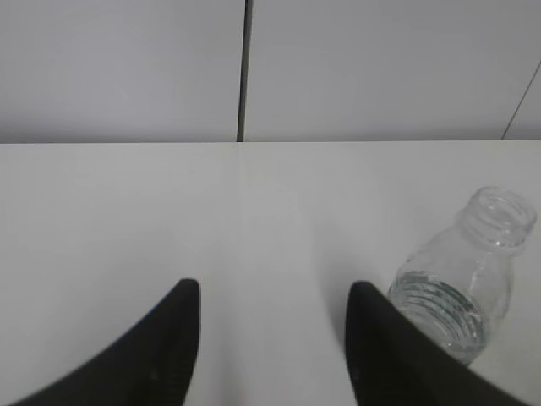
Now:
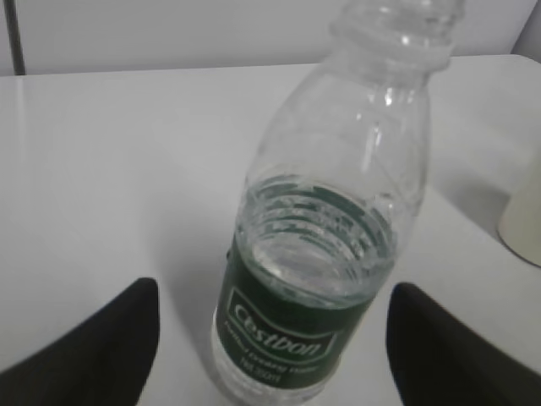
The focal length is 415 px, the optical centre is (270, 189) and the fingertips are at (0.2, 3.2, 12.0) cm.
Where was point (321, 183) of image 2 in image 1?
[445, 281]
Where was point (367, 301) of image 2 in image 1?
[467, 362]
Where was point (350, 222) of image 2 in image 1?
[462, 310]
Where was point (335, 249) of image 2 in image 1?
[450, 325]
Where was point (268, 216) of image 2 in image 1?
[406, 294]
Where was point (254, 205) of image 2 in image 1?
[398, 286]
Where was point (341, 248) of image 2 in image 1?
[454, 325]
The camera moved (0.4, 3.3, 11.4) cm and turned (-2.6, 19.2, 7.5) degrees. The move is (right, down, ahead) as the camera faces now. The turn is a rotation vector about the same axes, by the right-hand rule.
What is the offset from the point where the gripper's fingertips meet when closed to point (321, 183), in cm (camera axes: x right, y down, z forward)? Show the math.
Match in image 1: (445, 281)
Lens distortion: small
With the camera's turn undone = (445, 281) rotated by (2.6, -19.2, -7.5) degrees = (304, 242)
Shift in y = 242 − 183 = 59 px
Pixels from centre = 242 − 189 = 53 px
Depth = (focal length × move down − pixels from centre × move ahead) / shift = (415 × 3.3 − 53 × 11.4) / 59 = (1369.5 − 604.2) / 59 = 765.3 / 59 = 13.0 cm
Right of the camera = (x − centre x) × depth / focal length = (321 − 270) × 13.0 / 415 = 1.6 cm
Down from the camera = (y − centre y) × depth / focal length = (183 − 189) × 13.0 / 415 = -0.2 cm
From the fingertips = (right, down, depth) − fingertips = (1.6, -0.2, 13.0) − (0.2, 3.2, 12.0) = (1.4, -3.4, 1.0) cm
Between the fingers? no
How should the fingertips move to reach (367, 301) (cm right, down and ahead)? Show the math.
Match in image 1: (467, 362)
Lens distortion: small
With the camera's turn undone = (467, 362) rotated by (2.6, -19.2, -7.5) degrees = (330, 309)
Shift in x = 330 − 367 = -37 px
Pixels from centre = 330 − 270 = 60 px
Depth = (focal length × move right − pixels from centre × move ahead) / shift = (415 × 0.4 − 60 × 11.4) / (-37) = (166 − 684) / (-37) = -518 / (-37) = 14.0 cm
Right of the camera = (x − centre x) × depth / focal length = (367 − 270) × 14.0 / 415 = 3.3 cm
Down from the camera = (y − centre y) × depth / focal length = (301 − 189) × 14.0 / 415 = 3.8 cm
From the fingertips = (right, down, depth) − fingertips = (3.3, 3.8, 14.0) − (0.2, 3.2, 12.0) = (3.1, 0.6, 2.0) cm
Between the fingers? no
